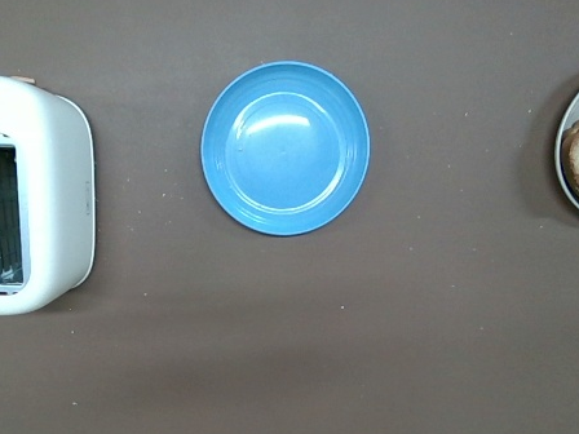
Prompt: Would the horizontal pixel coordinate of the centre be larger than that of the white toaster?
Response: yes

Prompt: Scanning sideways across the image, starting from which edge, left or right, would the white toaster turn up later?
Response: right

